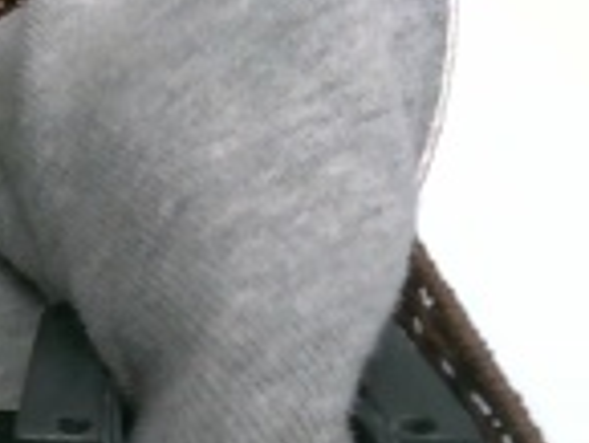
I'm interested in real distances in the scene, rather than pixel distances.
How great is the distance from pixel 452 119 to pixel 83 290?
425 mm

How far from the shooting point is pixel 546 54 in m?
0.561

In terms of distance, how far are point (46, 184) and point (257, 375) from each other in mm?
32

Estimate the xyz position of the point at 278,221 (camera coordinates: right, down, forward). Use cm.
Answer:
(-0.2, 0.0, 8.3)

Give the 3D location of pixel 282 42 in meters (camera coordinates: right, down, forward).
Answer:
(-0.002, -0.017, 0.089)

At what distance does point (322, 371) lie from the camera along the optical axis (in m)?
0.078

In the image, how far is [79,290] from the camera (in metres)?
0.089

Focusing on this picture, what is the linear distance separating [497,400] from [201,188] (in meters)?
0.168

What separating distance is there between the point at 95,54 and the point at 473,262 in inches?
14.12

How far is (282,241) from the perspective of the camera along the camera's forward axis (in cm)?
8.2

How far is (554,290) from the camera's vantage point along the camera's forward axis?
1.446 feet

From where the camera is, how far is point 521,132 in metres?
0.509

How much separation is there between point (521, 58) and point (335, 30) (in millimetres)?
485

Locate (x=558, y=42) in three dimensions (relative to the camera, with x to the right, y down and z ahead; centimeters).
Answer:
(15.1, -10.3, 57.3)

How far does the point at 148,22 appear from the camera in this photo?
0.093 m

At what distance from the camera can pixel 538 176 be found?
490 mm

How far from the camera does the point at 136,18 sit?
94 mm

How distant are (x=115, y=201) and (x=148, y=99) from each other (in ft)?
0.035
